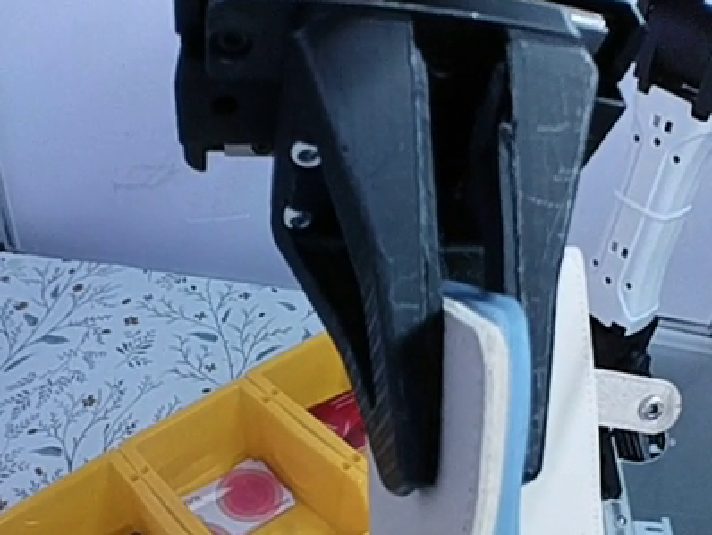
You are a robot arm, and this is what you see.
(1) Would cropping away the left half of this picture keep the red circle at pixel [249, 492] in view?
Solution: no
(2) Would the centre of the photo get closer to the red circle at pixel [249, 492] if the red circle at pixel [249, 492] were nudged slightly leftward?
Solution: no
